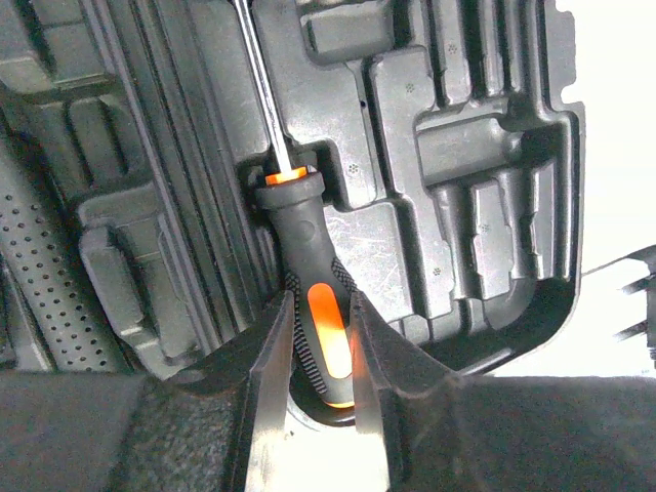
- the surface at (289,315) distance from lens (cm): 11.6
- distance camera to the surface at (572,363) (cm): 22.4
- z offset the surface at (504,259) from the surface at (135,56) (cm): 5.7
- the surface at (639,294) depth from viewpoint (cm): 22.5
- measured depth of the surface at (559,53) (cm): 14.8
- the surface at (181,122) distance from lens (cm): 11.8
